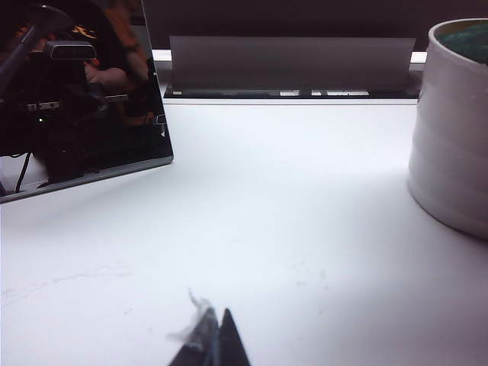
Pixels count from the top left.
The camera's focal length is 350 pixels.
[INFO] fingertips → the white ribbed pot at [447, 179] (millimeters): 236
